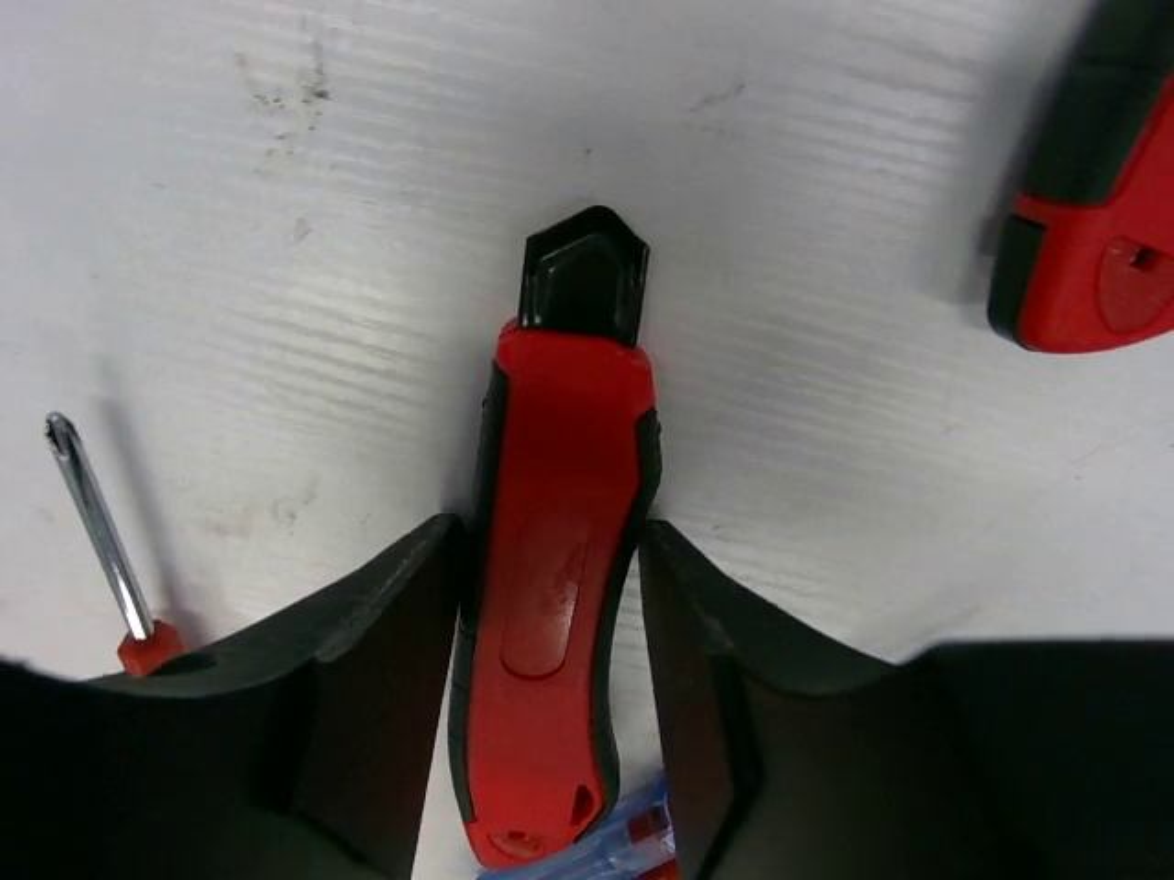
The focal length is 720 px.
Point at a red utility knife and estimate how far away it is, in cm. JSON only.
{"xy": [569, 457], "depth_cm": 12.0}
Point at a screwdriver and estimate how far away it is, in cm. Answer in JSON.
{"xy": [153, 642], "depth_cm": 15.1}
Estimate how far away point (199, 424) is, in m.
0.133
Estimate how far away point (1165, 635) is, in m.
0.162
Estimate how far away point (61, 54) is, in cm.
10.1
